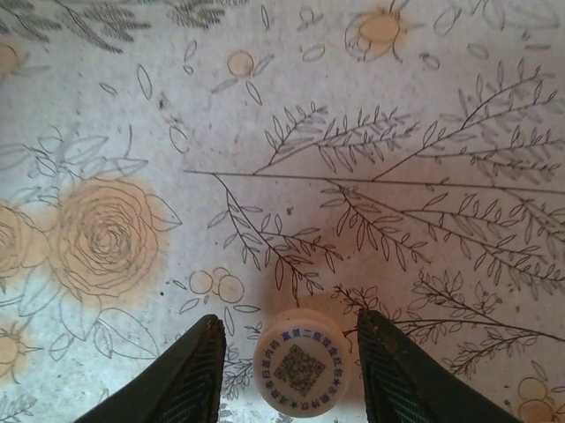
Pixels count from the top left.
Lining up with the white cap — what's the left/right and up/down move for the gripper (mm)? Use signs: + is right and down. 3, 7
